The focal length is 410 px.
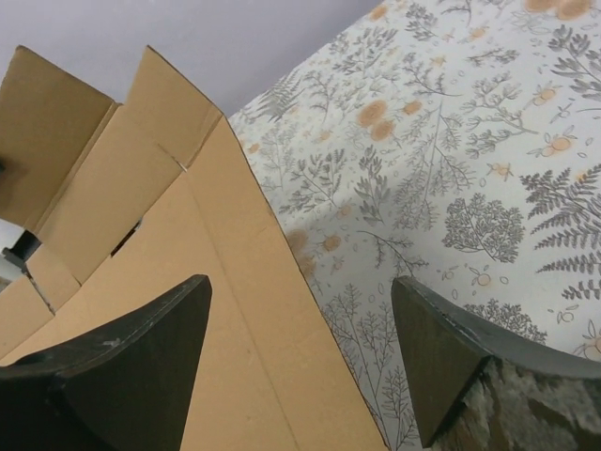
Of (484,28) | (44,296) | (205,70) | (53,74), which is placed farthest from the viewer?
(205,70)

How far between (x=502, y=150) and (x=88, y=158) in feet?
1.076

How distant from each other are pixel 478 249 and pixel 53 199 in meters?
0.337

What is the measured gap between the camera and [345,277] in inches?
14.53

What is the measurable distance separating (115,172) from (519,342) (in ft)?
0.949

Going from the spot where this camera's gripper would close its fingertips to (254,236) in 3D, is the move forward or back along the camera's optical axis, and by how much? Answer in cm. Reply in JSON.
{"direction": "forward", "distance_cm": 8.1}

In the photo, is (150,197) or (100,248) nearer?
(150,197)

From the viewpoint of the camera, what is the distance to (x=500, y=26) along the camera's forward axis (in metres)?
0.419

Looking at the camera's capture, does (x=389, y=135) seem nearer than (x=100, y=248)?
No

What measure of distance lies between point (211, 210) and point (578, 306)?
23.2 centimetres

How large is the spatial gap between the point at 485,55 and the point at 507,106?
0.085m

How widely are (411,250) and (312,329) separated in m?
0.172

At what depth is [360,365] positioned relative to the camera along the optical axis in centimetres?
31.2

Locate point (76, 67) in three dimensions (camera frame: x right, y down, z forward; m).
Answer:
(-0.399, -0.282, 0.724)

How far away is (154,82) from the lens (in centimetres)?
24.9

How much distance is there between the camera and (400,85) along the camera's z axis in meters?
0.472

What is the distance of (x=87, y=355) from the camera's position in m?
0.072

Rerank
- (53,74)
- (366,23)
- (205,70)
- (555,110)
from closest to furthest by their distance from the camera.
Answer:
(53,74), (555,110), (366,23), (205,70)

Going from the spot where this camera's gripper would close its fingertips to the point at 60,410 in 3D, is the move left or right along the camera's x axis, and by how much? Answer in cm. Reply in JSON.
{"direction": "left", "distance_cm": 3.5}

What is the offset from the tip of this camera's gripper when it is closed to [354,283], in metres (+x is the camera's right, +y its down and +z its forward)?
(0.047, 0.031, 0.209)

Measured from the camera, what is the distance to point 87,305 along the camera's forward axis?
35.1 centimetres

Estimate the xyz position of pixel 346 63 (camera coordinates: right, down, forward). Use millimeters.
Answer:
(66, -231, 580)

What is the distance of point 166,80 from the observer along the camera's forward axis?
0.802 feet

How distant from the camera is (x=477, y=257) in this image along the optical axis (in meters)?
0.298

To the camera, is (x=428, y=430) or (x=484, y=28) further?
(x=484, y=28)

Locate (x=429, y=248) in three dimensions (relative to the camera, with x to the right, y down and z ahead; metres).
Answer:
(0.105, 0.019, 0.329)

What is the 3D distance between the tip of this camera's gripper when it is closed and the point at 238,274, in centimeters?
9.8
